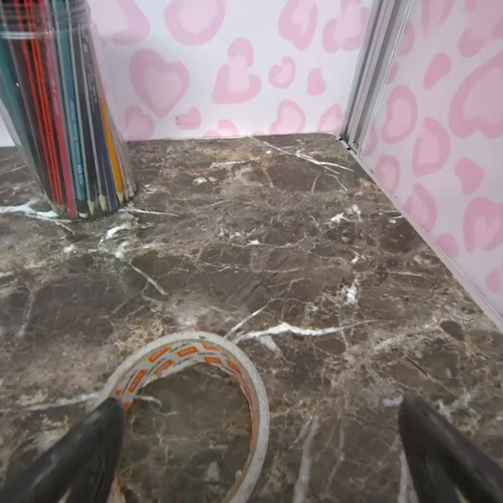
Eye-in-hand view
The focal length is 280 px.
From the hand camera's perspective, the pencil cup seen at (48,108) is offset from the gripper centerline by 83 millimeters up.
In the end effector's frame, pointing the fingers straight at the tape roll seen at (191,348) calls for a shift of 41 millimeters to the left and 40 millimeters down.
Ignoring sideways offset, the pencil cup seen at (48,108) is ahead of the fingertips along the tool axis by 167 millimeters.
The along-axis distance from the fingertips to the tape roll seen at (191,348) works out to 69 millimeters.
